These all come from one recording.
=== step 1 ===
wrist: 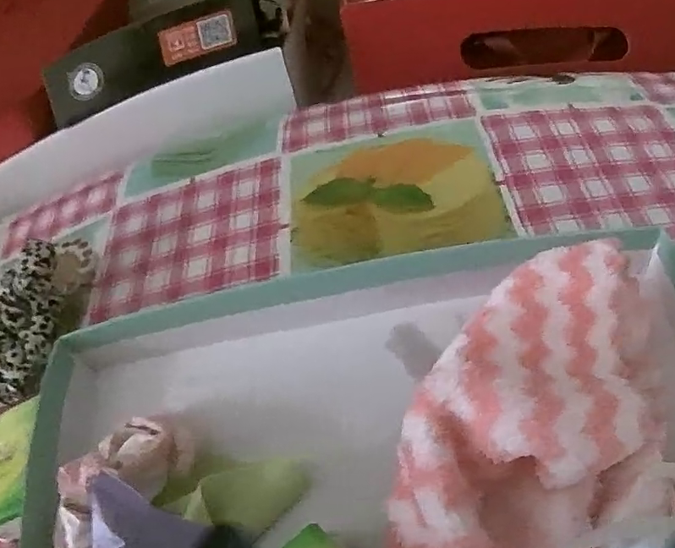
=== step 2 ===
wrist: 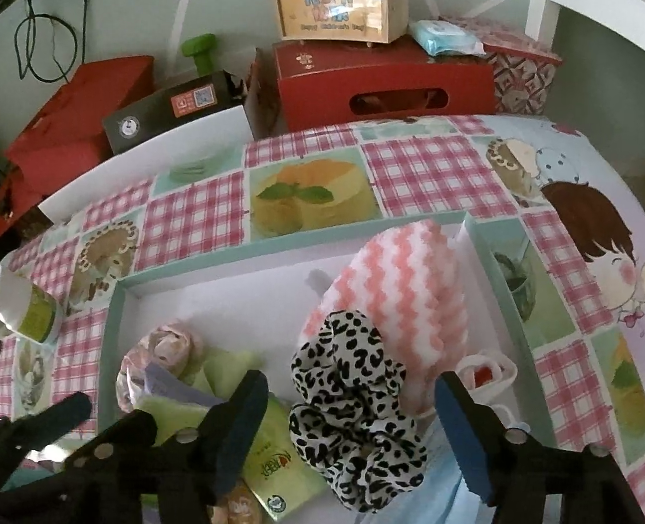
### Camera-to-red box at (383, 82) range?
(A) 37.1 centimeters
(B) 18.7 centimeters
(A)

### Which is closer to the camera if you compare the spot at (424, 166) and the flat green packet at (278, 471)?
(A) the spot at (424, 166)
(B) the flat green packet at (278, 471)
(B)

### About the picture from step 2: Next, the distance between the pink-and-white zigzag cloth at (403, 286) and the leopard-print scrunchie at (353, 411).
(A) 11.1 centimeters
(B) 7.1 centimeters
(B)

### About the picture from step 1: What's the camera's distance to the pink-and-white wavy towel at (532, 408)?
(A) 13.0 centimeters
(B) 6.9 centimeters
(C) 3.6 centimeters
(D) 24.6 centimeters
(A)

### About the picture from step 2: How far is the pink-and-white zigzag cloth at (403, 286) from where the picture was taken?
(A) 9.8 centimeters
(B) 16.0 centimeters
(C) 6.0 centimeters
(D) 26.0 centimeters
(B)

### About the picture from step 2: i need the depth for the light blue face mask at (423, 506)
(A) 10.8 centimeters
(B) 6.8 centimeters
(A)

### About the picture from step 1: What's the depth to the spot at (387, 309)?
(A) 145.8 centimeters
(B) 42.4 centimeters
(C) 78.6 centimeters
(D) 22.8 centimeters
(D)

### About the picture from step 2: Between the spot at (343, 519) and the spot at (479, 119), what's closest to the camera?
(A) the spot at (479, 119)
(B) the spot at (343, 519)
(B)

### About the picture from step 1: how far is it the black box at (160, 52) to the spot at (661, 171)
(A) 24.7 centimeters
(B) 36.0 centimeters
(B)

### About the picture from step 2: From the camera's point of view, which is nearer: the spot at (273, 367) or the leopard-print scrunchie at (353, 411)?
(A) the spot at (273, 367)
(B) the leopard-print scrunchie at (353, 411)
(B)

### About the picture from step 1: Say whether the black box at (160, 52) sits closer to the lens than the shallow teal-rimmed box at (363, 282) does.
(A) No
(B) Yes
(A)

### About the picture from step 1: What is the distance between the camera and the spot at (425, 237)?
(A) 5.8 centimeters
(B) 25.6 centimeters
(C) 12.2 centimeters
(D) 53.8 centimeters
(B)

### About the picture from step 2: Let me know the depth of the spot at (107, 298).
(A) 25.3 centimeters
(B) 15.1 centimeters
(A)

